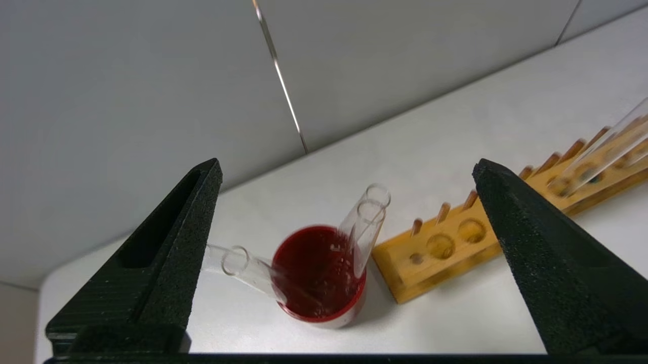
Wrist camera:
the surface at (307, 181) to the surface at (293, 102) straight line: 10.6 cm
direct distance the surface at (462, 220)–the surface at (28, 226): 45.1 cm
the surface at (293, 102) depth value: 37.6 cm
measured distance the surface at (282, 130) to the surface at (566, 115): 36.3 cm
